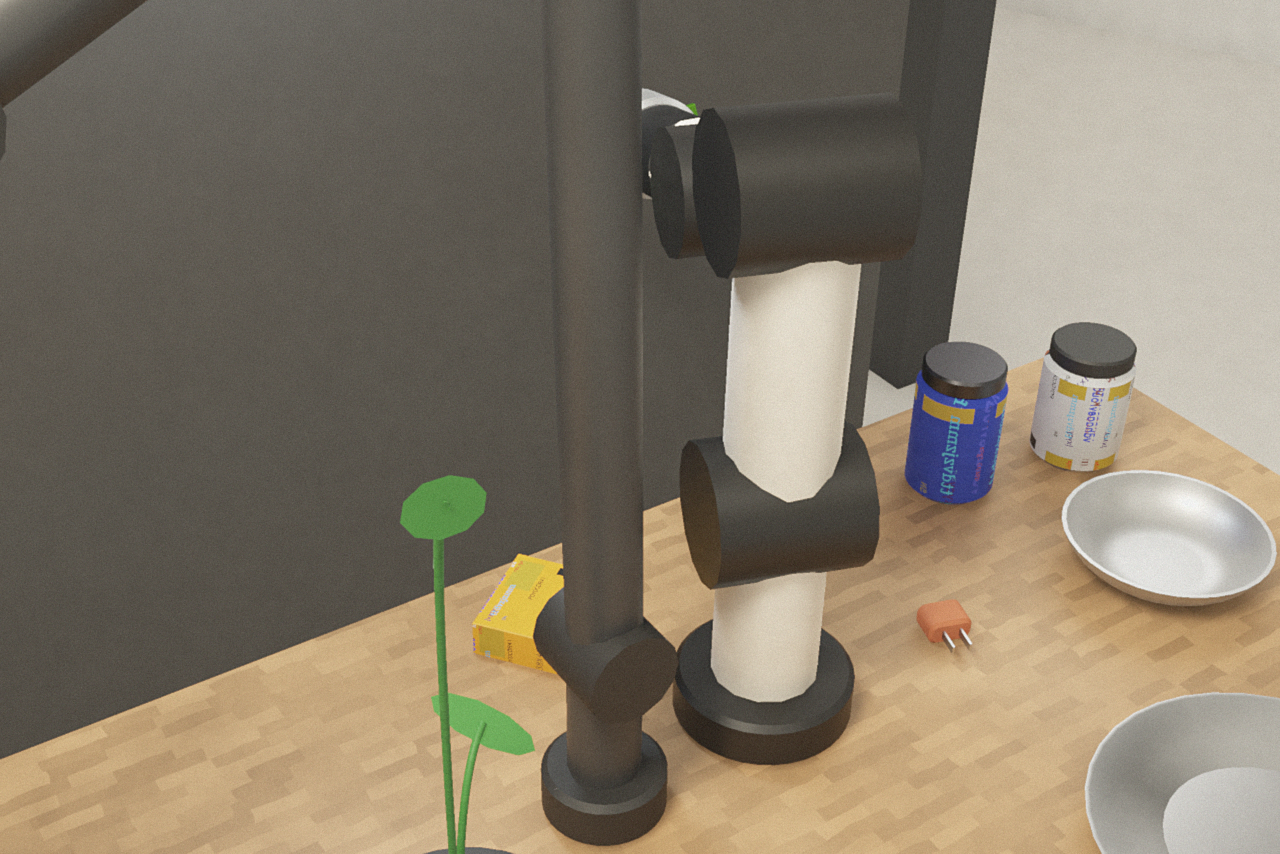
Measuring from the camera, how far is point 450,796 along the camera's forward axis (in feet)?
2.327

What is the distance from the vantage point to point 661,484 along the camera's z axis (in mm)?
1662

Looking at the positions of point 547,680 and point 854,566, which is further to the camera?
point 547,680

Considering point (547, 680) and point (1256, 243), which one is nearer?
point (547, 680)

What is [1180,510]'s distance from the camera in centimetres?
124.9

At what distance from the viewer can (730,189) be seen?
83.3 cm

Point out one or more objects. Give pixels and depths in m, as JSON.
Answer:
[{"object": "bowl", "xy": [1168, 537], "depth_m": 1.237}]

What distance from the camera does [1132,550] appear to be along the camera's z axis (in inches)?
48.17

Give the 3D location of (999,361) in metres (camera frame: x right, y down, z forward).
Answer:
(0.272, -0.050, 1.236)

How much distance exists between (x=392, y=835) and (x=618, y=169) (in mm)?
459

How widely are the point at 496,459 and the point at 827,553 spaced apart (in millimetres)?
605

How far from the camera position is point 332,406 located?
4.538ft

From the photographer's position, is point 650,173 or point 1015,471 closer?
point 650,173

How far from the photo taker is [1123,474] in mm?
1254

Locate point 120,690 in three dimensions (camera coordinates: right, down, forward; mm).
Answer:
(-447, 227, 1403)

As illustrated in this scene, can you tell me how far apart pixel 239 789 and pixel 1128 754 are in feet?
1.832

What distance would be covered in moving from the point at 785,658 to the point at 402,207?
529mm

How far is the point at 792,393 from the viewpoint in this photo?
0.906m
